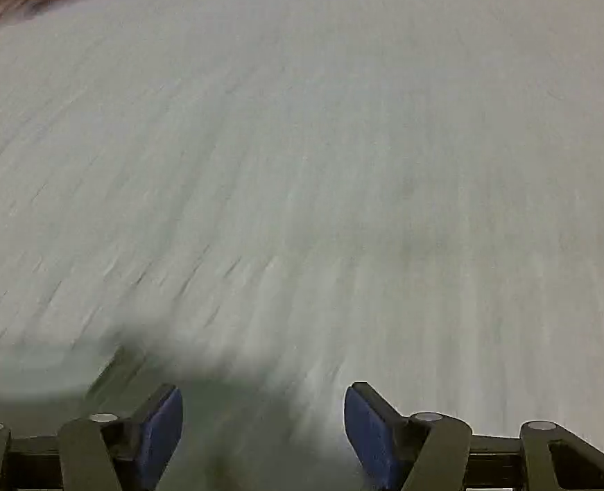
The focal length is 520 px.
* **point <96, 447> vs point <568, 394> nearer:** point <96, 447>
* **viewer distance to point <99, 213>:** 10 inches
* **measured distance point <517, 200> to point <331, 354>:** 4 inches
